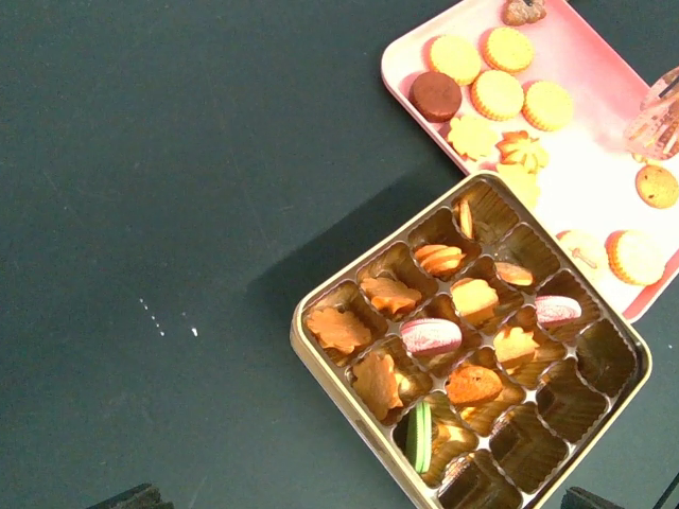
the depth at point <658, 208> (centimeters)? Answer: ~39.6 centimeters
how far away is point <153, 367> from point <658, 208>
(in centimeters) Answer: ~43.1 centimeters
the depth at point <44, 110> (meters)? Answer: ~0.341 meters
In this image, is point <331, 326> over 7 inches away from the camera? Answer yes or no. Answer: yes
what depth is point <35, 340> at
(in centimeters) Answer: ~29.6 centimeters
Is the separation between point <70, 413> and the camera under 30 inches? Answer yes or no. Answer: yes
